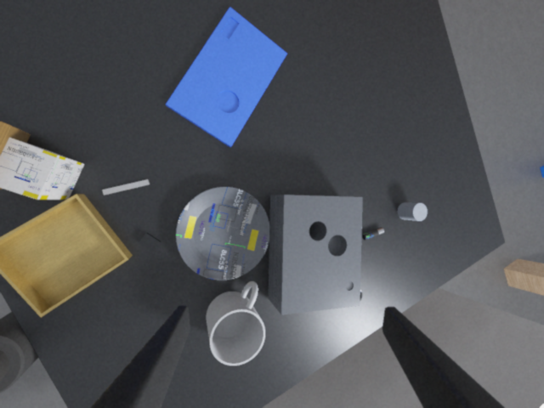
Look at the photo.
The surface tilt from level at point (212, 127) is 1 degree.
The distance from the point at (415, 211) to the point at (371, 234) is 10.5 cm.
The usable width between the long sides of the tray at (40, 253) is 11.6 cm.
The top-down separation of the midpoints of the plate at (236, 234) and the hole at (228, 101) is 23.9 cm.
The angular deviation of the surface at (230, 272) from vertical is 55 degrees.
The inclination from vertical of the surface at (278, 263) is 1 degree.
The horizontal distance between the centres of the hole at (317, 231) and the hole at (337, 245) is 4.8 cm.
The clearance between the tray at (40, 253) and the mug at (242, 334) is 16.1 cm.
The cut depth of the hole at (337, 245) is 2.0 cm.
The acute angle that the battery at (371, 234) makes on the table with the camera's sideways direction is 16 degrees.
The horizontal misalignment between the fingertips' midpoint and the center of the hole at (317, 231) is 17.1 cm.
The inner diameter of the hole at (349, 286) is 1.7 cm.
